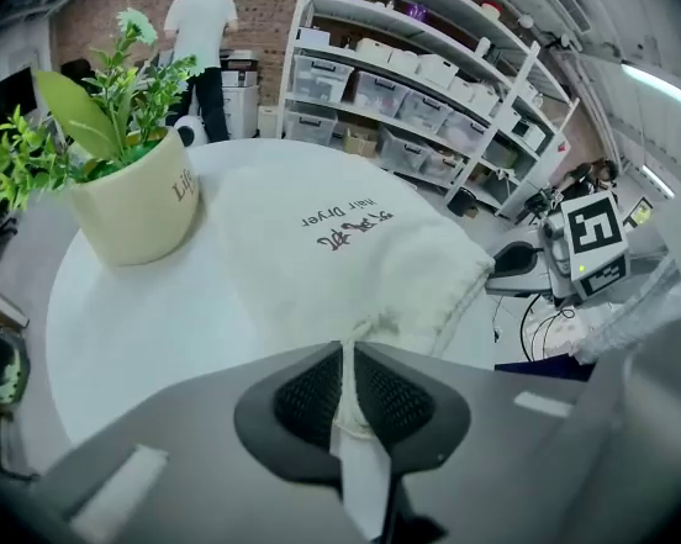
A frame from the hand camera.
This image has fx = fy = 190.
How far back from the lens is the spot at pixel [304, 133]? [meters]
1.277 meters
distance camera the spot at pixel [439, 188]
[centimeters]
204.5 centimeters
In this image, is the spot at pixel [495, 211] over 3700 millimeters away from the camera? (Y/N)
N
